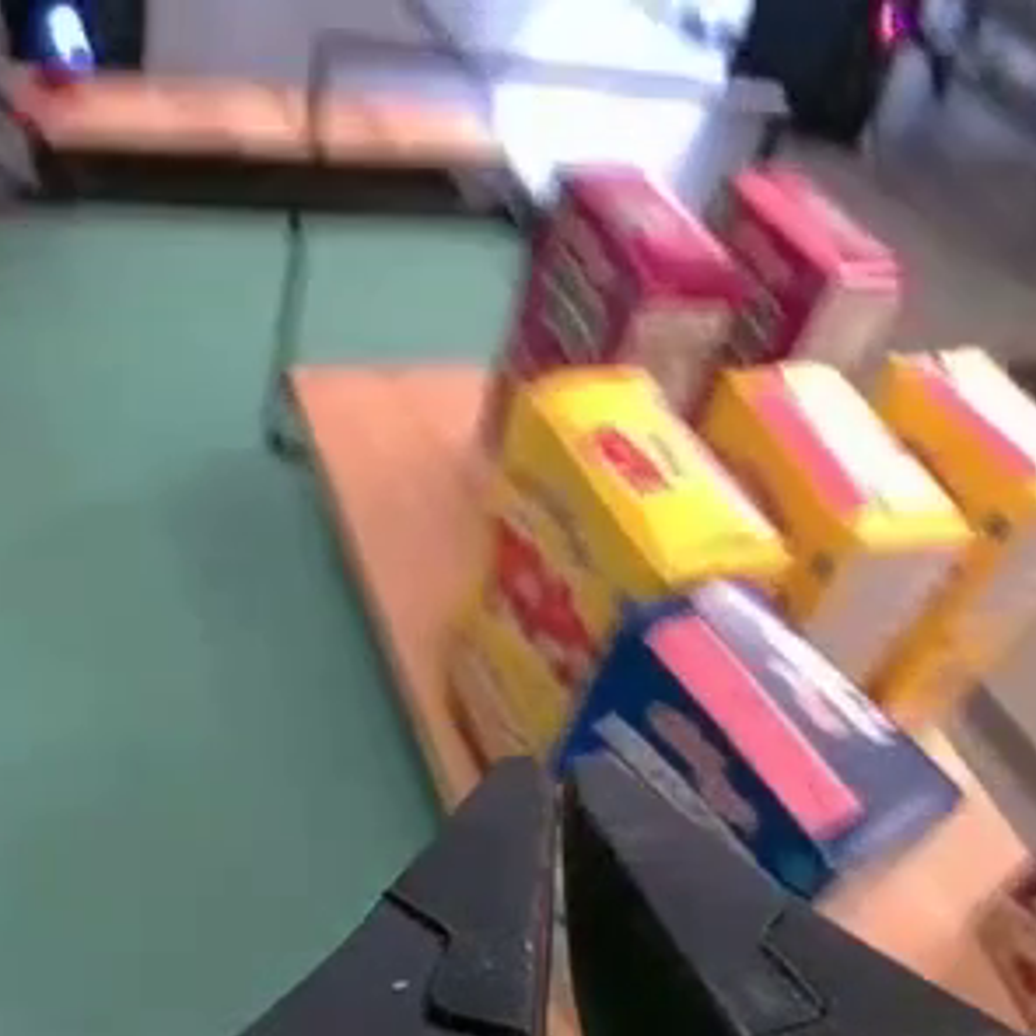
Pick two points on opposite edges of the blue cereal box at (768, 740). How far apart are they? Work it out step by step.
Actual size ≈ 7.5 cm
Edges: (607, 651), (928, 829)
Apparent size = √((928 − 607)² + (829 − 651)²) = 367 px
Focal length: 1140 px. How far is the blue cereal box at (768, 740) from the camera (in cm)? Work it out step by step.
Depth = focal length × actual size / apparent size = 1140 × 7.5 / 367 = 23.3 cm
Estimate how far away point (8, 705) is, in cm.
38.7
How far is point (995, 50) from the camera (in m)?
3.535
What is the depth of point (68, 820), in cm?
36.4
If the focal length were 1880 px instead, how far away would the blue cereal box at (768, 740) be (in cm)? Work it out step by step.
Depth = focal length × actual size / apparent size = 1880 × 7.5 / 367 = 38.4 cm
